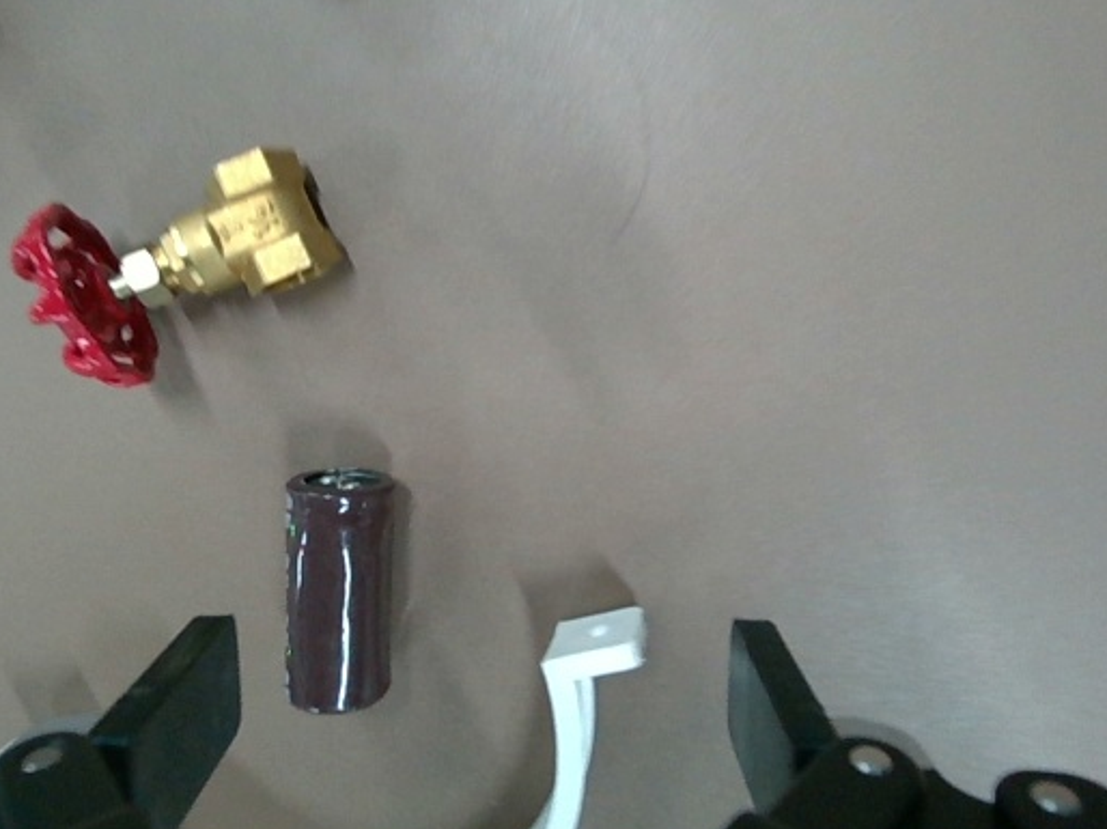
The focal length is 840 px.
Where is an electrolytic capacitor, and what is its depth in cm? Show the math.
Location: (337, 588)
Edge pixels: (342, 470), (342, 713)
Span in pixels = 713 - 470 = 243 px
True span ≈ 6.5 cm
Distance from the camera = focal length * true span / span in pixels = 840 * 6.5 / 243 = 22.5 cm
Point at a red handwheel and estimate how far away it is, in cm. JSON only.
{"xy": [104, 324], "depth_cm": 21.6}
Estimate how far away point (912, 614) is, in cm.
22.9
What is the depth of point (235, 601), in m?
0.256
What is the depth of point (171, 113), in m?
0.243
